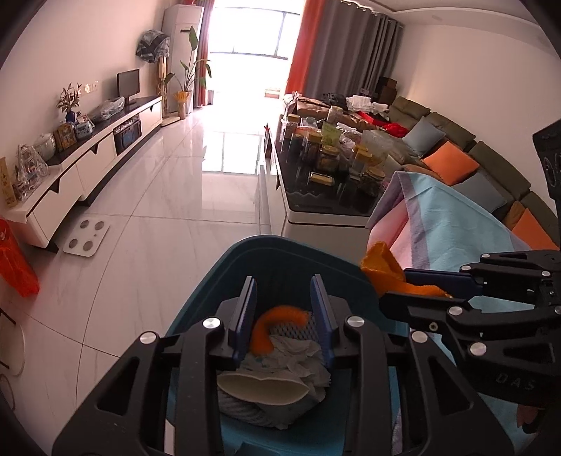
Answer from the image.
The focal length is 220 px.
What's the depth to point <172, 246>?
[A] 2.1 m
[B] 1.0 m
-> [B] 1.0 m
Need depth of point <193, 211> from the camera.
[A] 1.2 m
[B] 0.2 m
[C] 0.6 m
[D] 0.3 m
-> [A] 1.2 m
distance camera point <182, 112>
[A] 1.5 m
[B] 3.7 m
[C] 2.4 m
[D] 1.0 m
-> [C] 2.4 m
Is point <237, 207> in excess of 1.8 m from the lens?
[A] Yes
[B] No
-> [B] No
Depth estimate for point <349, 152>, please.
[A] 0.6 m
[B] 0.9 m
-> [B] 0.9 m
